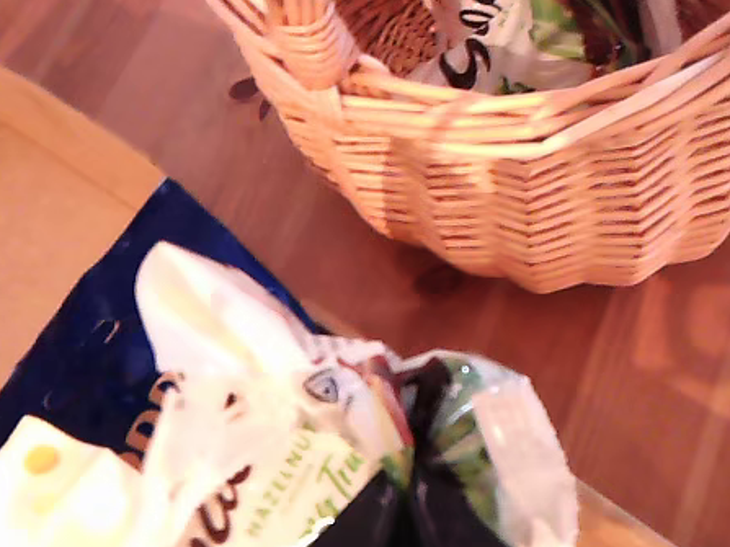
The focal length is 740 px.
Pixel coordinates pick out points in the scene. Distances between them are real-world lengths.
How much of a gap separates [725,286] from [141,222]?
0.710 ft

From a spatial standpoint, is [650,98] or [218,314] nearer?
[218,314]

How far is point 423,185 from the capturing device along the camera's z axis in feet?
0.769

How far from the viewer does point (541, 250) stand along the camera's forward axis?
239 mm

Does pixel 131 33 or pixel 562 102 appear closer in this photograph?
pixel 562 102

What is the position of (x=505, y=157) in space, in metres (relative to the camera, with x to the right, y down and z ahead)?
(0.038, -0.031, 0.202)

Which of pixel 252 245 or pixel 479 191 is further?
pixel 252 245

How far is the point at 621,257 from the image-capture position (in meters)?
0.244

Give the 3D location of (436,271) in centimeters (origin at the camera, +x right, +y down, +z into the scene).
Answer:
(3.1, -0.1, 31.9)

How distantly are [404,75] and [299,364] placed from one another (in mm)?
252

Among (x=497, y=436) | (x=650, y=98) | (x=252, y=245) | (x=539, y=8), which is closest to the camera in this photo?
(x=497, y=436)

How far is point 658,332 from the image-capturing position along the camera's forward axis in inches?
11.19

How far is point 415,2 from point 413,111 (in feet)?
0.597

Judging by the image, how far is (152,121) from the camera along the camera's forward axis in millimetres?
392

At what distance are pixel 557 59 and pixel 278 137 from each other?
14.6cm

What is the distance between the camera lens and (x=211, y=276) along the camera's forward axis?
0.127m

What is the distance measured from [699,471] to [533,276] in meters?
0.093

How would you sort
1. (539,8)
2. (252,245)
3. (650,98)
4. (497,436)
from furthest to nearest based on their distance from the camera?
(252,245) > (539,8) > (650,98) > (497,436)

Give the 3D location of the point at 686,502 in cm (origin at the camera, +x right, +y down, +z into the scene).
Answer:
(11.5, 8.2, 25.8)

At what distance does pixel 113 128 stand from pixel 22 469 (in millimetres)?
240

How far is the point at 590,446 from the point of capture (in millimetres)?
273

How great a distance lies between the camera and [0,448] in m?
0.202

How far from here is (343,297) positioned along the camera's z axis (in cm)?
32.5
